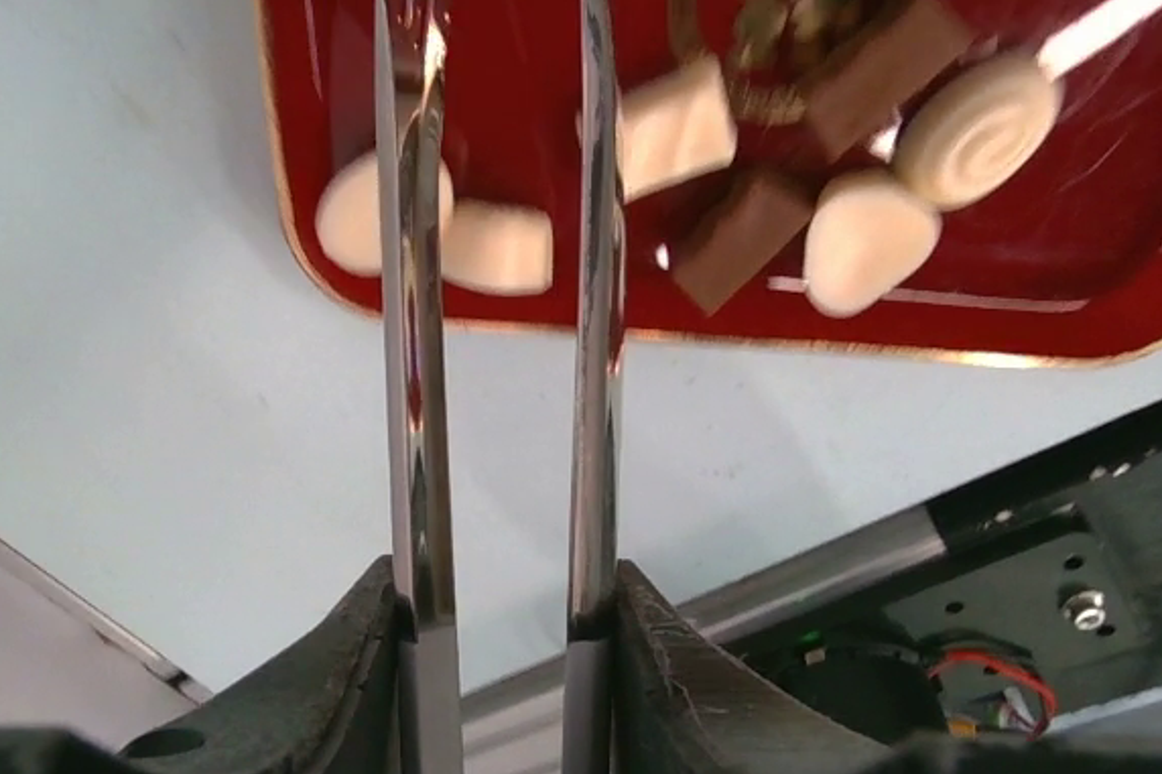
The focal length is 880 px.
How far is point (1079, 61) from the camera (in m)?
0.20
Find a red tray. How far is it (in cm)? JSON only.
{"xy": [1077, 271], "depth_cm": 23.7}
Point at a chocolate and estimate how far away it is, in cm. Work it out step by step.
Location: (760, 216)
Edge pixels: (683, 291), (789, 185)
Apparent size = √((789 − 683)² + (291 − 185)²) = 150 px
Physical size ≈ 3.6 cm
Distance from the camera = focal length × physical size ÷ apparent size = 880 × 3.6 ÷ 150 = 21.1 cm
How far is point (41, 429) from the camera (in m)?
0.30
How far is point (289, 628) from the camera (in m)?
0.35
